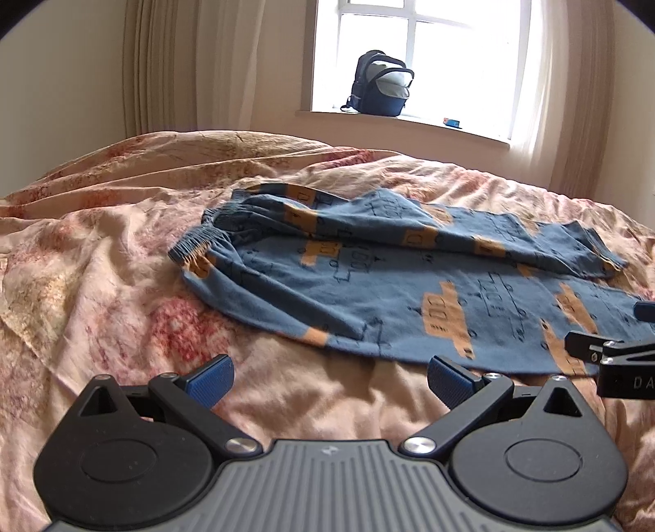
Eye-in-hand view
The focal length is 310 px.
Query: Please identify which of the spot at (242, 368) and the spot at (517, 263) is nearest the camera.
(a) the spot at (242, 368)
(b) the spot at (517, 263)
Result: a
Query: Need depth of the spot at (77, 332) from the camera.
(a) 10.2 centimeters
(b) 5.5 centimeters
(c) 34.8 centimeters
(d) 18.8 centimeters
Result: d
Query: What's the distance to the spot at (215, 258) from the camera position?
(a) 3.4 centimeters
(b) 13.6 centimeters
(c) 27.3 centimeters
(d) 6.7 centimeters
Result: c
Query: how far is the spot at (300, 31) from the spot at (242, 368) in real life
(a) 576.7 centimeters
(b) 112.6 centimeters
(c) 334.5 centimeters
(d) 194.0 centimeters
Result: d
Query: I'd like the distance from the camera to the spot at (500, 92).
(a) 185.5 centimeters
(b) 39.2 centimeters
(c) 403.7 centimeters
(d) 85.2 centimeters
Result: a
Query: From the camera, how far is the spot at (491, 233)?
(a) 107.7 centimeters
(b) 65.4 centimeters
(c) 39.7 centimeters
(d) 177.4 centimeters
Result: c
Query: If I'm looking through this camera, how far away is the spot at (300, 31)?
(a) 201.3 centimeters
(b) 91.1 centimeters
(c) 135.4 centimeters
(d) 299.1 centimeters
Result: c
